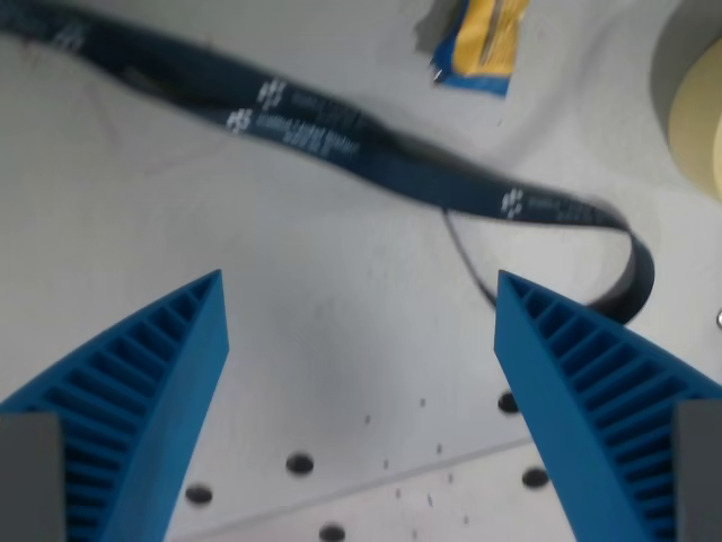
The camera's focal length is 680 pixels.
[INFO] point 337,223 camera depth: 374 mm.
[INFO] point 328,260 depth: 383 mm.
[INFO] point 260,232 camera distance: 376 mm.
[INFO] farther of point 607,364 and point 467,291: Point 467,291.
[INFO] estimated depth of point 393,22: 335 mm.
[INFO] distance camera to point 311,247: 380 mm.
